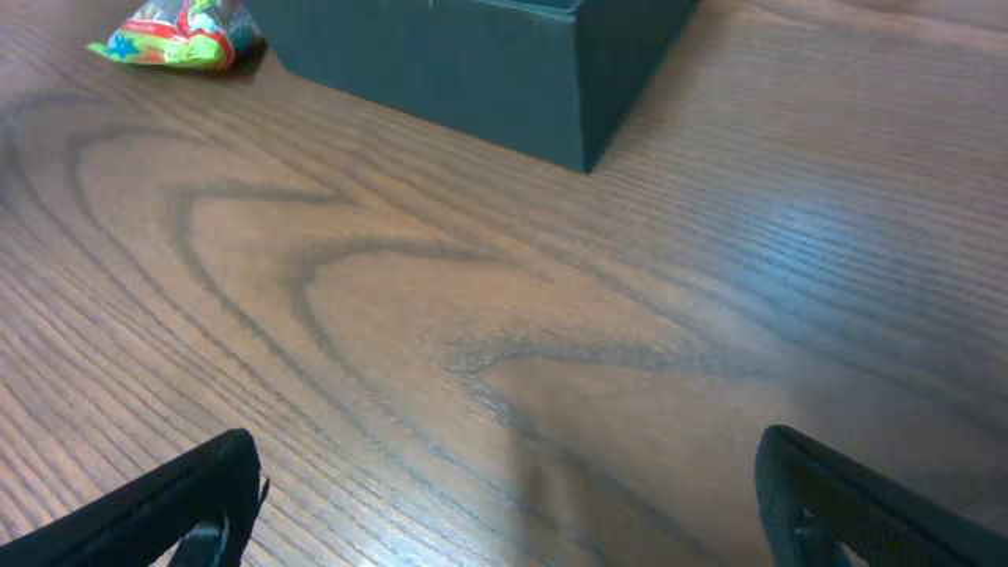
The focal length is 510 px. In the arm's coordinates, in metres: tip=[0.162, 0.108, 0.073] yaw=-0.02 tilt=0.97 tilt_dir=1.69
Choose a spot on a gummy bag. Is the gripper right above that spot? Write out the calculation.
Gummy bag: at (191, 33)
Going straight down, the gripper lands at: (550, 516)
Error right in the picture ≈ -0.202 m
Error up in the picture ≈ 0.262 m
Picture right, in the arm's axes = (cos(yaw), sin(yaw)) = (cos(-0.02), sin(-0.02)) = (1.000, -0.020)
Picture up, in the arm's axes = (-sin(yaw), cos(yaw)) = (0.020, 1.000)
Move = error right × picture right + error up × picture up = -0.202 × (1.000, -0.020) + 0.262 × (0.020, 1.000) = (-0.197, 0.266) m
Goal = tip + move = (0.162, 0.108) + (-0.197, 0.266) = (-0.035, 0.374) m
Distance to move = √((-0.197)² + 0.266²) = 0.331 m
Lined up (within 0.02 m)? 0.331 ≥ 0.02, so no
